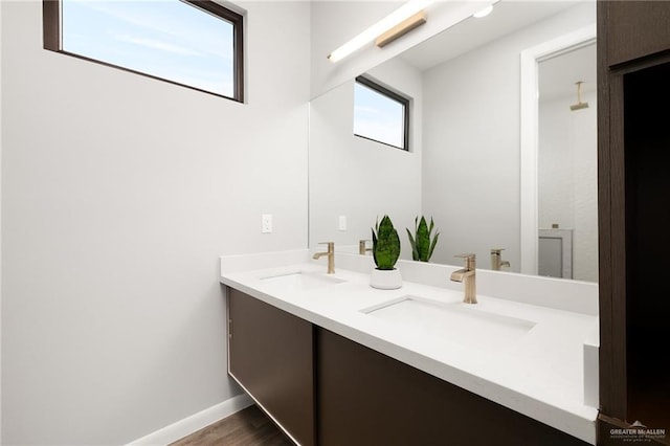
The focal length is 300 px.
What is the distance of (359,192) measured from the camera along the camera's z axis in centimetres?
162

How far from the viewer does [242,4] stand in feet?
5.21

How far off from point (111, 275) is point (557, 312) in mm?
1620

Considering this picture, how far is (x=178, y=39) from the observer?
4.86 ft

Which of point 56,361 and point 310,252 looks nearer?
point 56,361

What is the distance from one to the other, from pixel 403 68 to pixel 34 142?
1.48 meters

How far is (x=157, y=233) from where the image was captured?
133 cm

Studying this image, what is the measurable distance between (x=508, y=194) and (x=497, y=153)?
15 cm

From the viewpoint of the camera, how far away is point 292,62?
1821 millimetres

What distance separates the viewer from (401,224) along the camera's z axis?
4.41ft

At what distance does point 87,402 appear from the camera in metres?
1.18

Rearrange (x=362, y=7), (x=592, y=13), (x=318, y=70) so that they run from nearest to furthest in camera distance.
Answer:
1. (x=592, y=13)
2. (x=362, y=7)
3. (x=318, y=70)

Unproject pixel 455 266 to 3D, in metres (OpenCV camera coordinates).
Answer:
(0.48, 0.17, 1.18)

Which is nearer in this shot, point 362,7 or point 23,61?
point 23,61

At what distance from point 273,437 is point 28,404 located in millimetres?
944

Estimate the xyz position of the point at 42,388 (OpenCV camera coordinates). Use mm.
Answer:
(-1076, 610, 1096)

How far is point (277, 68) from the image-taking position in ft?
5.75

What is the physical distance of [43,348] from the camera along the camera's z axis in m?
1.10

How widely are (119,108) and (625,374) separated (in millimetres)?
1682

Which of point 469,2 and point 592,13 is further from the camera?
point 469,2

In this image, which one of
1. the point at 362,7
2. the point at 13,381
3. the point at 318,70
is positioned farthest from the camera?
the point at 318,70

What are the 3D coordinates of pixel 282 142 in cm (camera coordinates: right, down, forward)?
(-31, -48, 177)

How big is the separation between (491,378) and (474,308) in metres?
0.46
